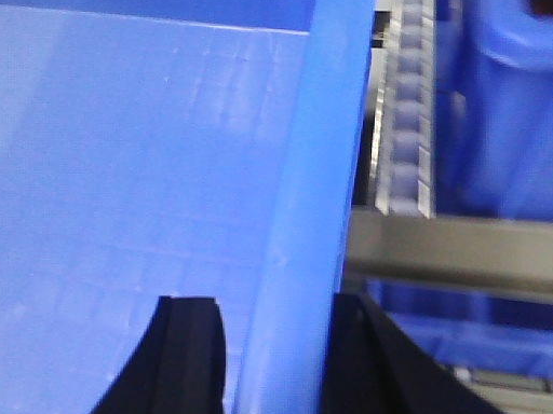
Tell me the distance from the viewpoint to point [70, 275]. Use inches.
10.8 in.
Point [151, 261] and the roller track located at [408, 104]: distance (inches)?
11.4 in.
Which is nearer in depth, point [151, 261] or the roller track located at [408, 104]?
Point [151, 261].
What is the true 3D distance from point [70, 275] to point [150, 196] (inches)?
2.3 in.
